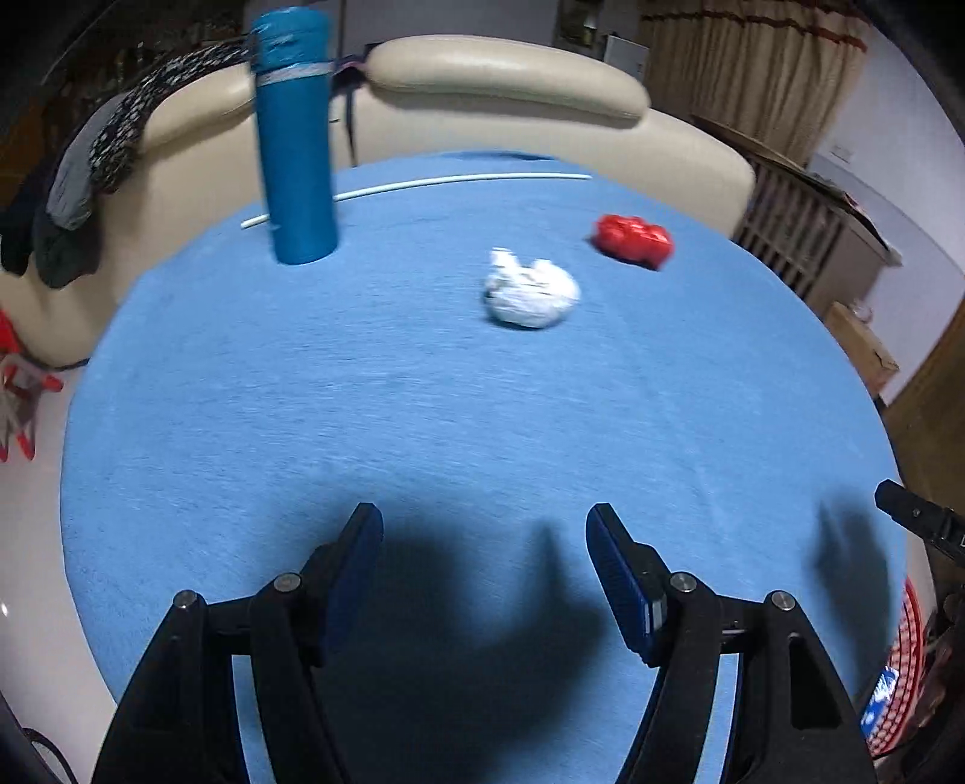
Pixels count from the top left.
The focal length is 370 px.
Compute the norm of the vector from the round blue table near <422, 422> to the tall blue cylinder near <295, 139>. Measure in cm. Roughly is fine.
About 22 centimetres, straight-line.
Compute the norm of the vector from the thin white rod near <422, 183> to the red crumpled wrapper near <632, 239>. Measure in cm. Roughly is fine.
About 28 centimetres, straight-line.
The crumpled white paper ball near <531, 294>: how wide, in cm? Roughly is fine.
Best guess: 6 centimetres.
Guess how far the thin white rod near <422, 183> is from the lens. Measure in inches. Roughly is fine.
16 inches from the camera.
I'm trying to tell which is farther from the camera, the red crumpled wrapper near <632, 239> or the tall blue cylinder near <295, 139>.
The red crumpled wrapper, I'd say.
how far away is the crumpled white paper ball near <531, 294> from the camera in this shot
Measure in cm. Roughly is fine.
20 centimetres, roughly.
